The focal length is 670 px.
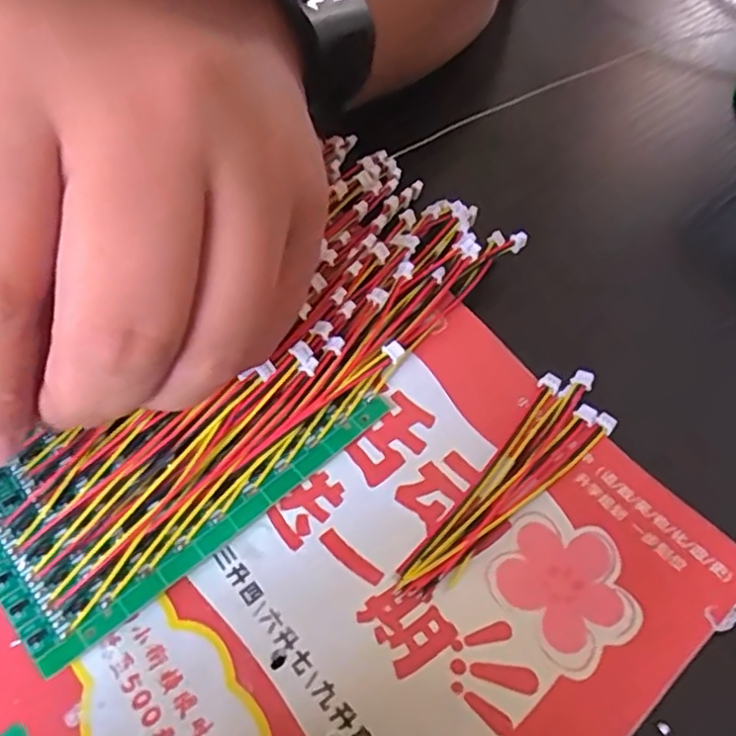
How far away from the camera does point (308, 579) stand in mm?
158

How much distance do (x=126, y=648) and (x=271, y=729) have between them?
3.8 centimetres

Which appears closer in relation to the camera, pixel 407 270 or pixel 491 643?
pixel 491 643

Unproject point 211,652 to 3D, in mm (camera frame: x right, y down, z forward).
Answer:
(-35, 64, 149)

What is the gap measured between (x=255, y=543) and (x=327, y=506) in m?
0.020

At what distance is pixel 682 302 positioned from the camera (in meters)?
0.402

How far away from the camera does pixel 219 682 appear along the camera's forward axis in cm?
14.6

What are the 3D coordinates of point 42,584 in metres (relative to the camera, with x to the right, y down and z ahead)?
(-0.074, 0.049, 0.152)

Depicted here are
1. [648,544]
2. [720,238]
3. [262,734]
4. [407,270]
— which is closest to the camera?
[262,734]

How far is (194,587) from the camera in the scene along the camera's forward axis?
0.158 metres

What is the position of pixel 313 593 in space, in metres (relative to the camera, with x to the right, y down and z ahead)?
(-0.013, 0.052, 0.156)

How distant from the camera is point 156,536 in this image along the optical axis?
15.8 cm

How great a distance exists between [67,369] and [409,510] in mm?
86

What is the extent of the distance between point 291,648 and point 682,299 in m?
0.342

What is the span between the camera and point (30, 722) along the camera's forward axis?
0.141m

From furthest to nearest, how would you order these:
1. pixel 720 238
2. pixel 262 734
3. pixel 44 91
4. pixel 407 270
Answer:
pixel 720 238 > pixel 407 270 > pixel 262 734 > pixel 44 91

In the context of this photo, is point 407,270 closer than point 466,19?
Yes

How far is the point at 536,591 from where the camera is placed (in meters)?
0.156

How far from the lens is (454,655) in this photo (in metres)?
0.144

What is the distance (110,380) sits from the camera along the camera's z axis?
125mm

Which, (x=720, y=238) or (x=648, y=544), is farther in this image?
(x=720, y=238)

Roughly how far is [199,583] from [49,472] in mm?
49

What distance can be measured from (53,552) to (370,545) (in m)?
0.075
